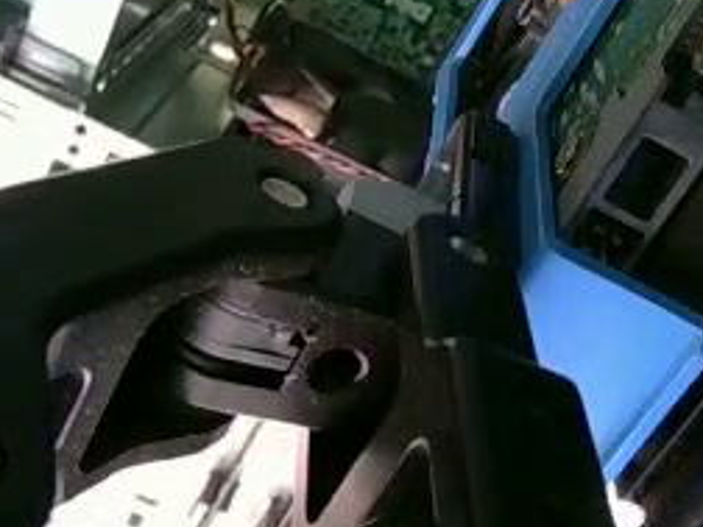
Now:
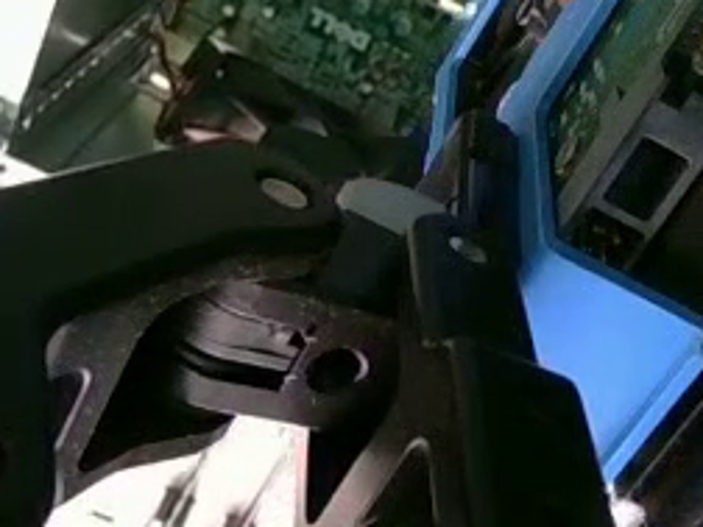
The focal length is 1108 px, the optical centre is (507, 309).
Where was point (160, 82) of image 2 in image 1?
[222, 52]
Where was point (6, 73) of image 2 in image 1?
[82, 35]
